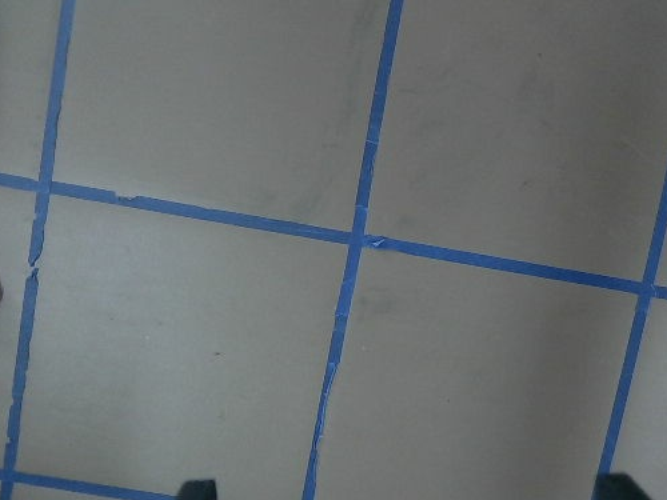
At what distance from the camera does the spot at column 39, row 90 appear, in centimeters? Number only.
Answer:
48.0
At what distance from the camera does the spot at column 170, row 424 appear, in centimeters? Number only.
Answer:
49.6
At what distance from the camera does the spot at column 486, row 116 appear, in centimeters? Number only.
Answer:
48.1
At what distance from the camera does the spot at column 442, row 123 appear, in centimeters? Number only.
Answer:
48.1
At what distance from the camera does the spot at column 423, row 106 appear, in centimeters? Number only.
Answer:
48.0
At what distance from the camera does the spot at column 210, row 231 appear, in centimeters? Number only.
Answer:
48.7
